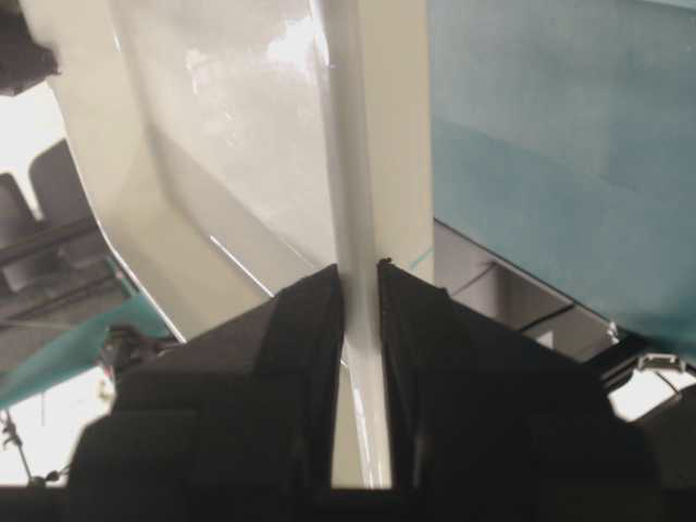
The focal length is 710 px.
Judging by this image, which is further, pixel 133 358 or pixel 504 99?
pixel 133 358

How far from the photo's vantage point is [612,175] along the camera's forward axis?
57.7 cm

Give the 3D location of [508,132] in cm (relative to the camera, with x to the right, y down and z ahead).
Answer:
(15.5, -13.2, 66.6)

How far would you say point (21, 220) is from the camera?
2984mm

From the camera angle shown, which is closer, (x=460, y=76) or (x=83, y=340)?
(x=460, y=76)

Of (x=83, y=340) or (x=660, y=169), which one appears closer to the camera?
(x=660, y=169)

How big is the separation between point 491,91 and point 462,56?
0.047 metres

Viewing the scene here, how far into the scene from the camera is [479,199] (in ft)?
2.472

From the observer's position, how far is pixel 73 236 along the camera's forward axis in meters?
1.026

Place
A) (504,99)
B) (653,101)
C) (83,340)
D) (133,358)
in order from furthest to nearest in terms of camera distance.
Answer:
(83,340) → (133,358) → (504,99) → (653,101)

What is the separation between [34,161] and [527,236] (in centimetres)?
279.3

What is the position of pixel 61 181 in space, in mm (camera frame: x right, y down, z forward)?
(-1206, -388, 3018)

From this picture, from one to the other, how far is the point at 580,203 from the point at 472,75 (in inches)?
6.37

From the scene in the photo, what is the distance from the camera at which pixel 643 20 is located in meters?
0.488

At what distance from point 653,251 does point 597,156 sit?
9.0 cm

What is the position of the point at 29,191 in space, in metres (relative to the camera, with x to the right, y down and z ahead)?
(-1.349, -0.344, 3.034)

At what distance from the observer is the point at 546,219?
674mm

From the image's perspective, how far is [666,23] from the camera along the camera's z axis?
47.4 cm

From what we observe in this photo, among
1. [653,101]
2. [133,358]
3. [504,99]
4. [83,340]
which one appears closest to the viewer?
[653,101]

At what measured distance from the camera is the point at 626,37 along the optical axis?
0.506 m

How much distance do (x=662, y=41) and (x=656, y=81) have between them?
0.029m

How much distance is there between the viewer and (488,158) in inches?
27.88

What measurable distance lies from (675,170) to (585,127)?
0.086m
